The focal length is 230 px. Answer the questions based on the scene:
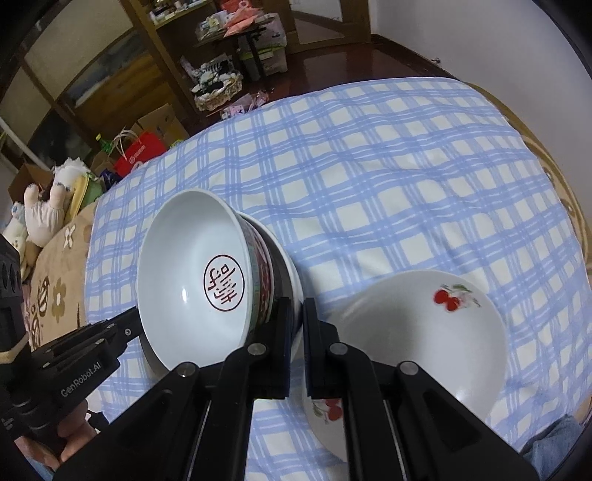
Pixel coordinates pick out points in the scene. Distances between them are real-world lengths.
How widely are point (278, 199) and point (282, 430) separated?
0.851 feet

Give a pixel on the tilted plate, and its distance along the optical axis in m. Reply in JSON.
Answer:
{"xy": [291, 274], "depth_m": 0.130}

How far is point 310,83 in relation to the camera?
3.700 feet

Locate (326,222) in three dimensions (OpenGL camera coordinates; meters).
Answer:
(0.033, 0.025, -0.243)

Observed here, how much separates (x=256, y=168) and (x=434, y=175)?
0.24m

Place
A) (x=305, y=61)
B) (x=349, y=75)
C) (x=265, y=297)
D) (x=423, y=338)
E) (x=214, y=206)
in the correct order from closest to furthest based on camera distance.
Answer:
(x=265, y=297), (x=214, y=206), (x=423, y=338), (x=349, y=75), (x=305, y=61)

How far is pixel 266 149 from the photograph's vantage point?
1.029 ft

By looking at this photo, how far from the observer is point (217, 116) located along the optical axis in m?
1.00

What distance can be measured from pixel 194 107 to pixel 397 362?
4.648 ft

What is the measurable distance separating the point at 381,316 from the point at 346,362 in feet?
0.42

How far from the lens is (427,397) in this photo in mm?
52

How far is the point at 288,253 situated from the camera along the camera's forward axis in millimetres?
237

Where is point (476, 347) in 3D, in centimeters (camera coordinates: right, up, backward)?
(16.8, -9.5, -14.6)

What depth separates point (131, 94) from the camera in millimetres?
826

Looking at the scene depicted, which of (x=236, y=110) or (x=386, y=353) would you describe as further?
(x=236, y=110)

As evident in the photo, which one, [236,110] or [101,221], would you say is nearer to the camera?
[101,221]

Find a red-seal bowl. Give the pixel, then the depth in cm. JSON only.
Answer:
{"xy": [192, 281], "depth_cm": 16.1}

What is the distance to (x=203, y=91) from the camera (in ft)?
3.00

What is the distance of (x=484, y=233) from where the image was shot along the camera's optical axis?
0.19 meters
